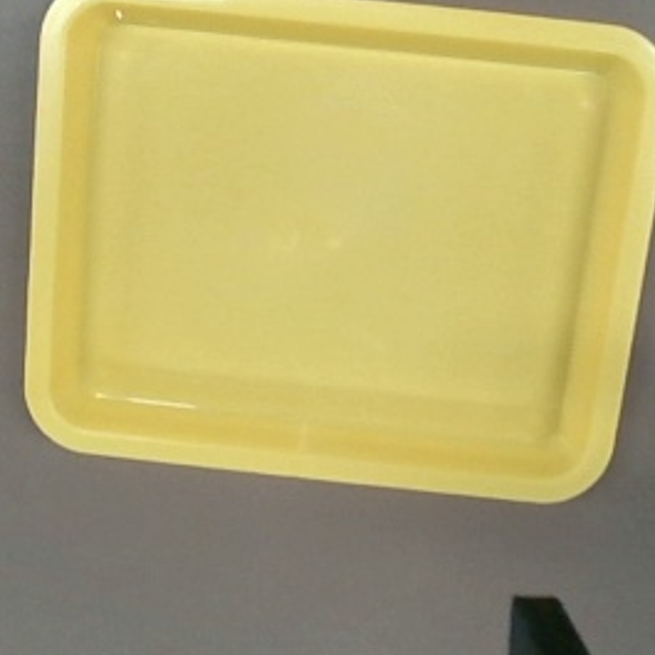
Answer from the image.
Width of the yellow tray greater than 20 centimeters?
A) No
B) Yes

B

